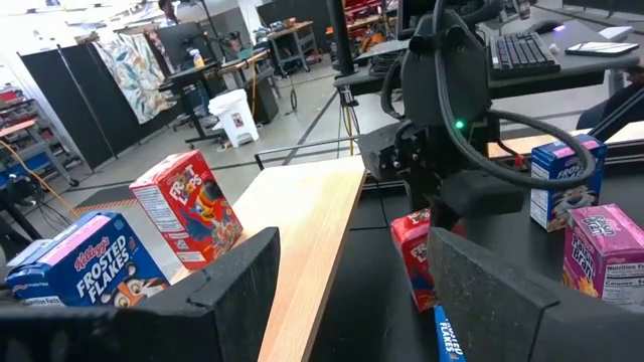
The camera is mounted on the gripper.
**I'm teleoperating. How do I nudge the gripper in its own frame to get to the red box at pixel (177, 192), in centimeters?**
Left: 16.3 centimeters; down: 6.7 centimeters; forward: 21.4 centimeters.

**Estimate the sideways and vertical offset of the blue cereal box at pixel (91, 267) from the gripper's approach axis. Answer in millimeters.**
Left: 186 millimeters; down: 86 millimeters.

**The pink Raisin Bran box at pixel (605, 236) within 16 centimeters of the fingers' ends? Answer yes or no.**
No.

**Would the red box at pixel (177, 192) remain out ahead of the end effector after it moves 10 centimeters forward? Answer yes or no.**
Yes.

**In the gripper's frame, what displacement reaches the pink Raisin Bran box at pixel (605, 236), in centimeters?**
Right: 24.0 centimeters; down: 8.8 centimeters; forward: 15.9 centimeters.

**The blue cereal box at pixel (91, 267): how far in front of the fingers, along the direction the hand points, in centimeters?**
10.8 centimeters.

